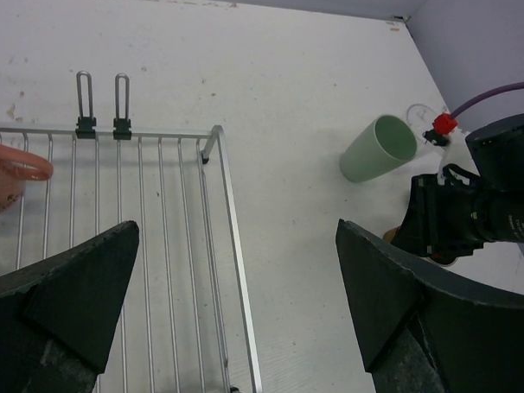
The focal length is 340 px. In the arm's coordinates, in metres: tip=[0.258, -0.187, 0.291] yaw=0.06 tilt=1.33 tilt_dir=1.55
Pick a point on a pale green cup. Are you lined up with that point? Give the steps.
Pale green cup: pixel (377, 149)
Spot straight below the gripper: (161, 318)
Gap right in the picture ≈ 0.255 m
Gap up in the picture ≈ 0.218 m
Picture right, in the arm's axes = (cos(yaw), sin(yaw)) = (cos(0.06), sin(0.06)) = (0.998, 0.060)
Picture up, in the arm's axes = (-sin(yaw), cos(yaw)) = (-0.060, 0.998)
Move = gap right × picture right + gap up × picture up = 0.255 × (0.998, 0.060) + 0.218 × (-0.060, 0.998) = (0.241, 0.233) m
New position = tip + move = (0.258, -0.187) + (0.241, 0.233) = (0.499, 0.046) m
Length of the move = √(0.241² + 0.233²) = 0.335 m
Lined up (within 0.02 m)? 0.335 ≥ 0.02, so no
